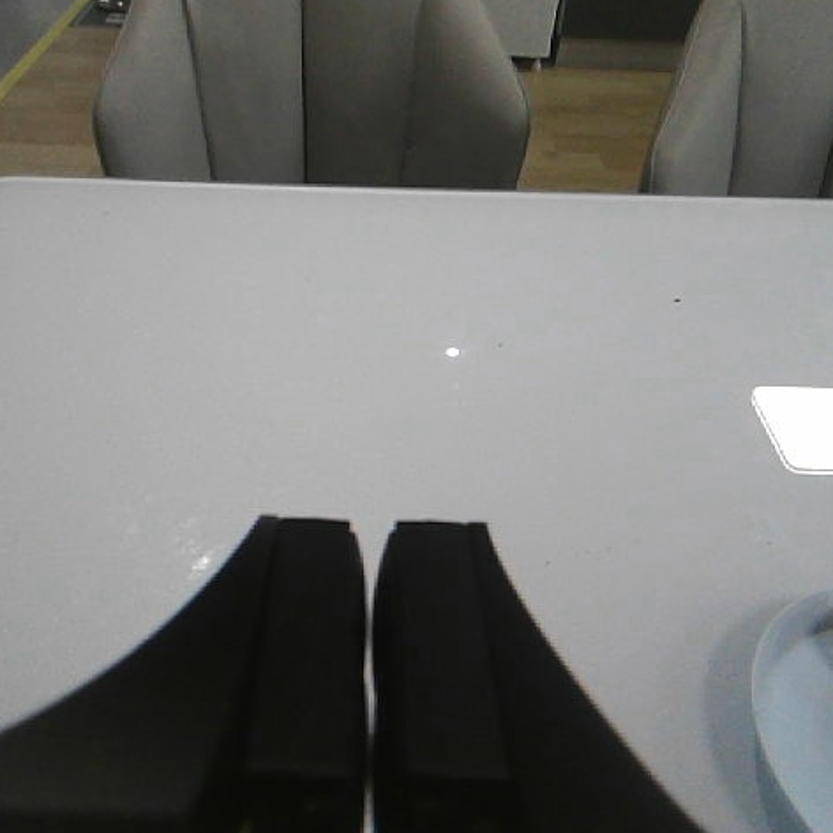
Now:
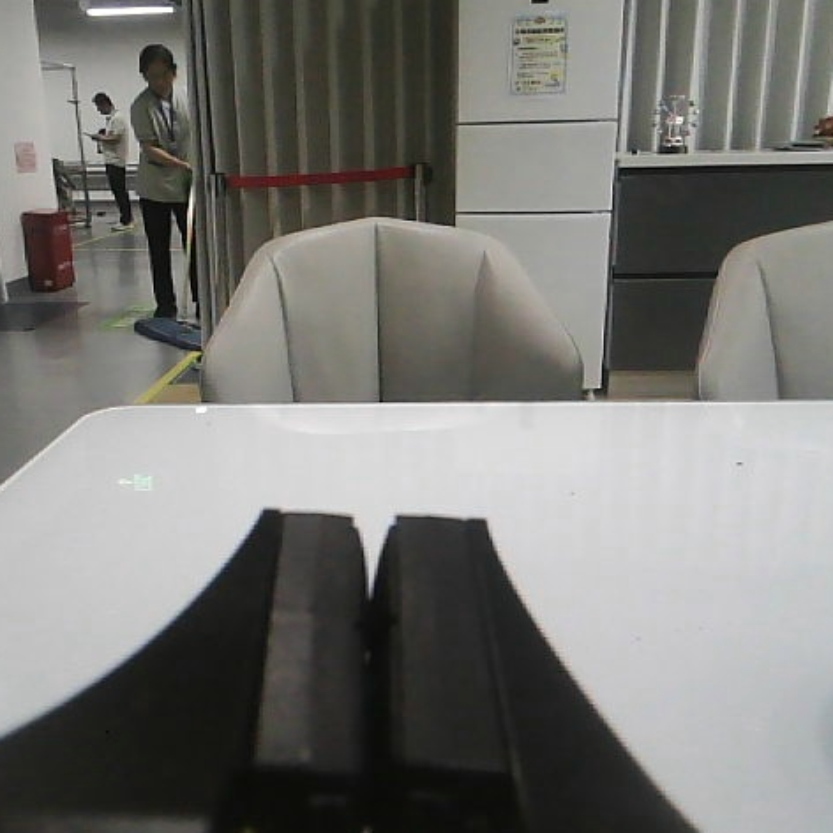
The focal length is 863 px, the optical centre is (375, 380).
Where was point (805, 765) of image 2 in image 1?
[686, 730]
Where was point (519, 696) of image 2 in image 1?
on the gripper
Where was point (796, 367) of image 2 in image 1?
[757, 137]
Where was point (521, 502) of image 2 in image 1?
[447, 353]
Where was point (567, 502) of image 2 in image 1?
[495, 354]
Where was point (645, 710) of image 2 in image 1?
hidden
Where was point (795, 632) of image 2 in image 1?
[699, 551]
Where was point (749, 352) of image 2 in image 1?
[711, 122]
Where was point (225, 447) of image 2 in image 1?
[126, 252]
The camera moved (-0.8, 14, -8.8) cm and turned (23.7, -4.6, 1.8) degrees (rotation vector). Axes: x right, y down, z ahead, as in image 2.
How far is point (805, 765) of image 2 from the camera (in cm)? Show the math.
Same point in image 1: (686, 730)
Lens distortion: small
Corrected for the turn = (686, 730) rotated by (-23.7, 4.6, -1.8) degrees = (911, 1280)
Parallax in y = 1280 - 765 = 515 px
Pixels from centre = 1280 - 380 = 900 px
Depth = (focal length * move down - pixels from centre * move ahead) / parallax = (863 * 14 - 900 * (-8.8)) / 515 = (12082 - (-7920)) / 515 = 20002 / 515 = 38.8 cm
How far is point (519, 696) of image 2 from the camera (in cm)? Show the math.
Same point in image 1: it moves with the camera, so can't triangulate
Estimated depth ≈ 8.1 cm
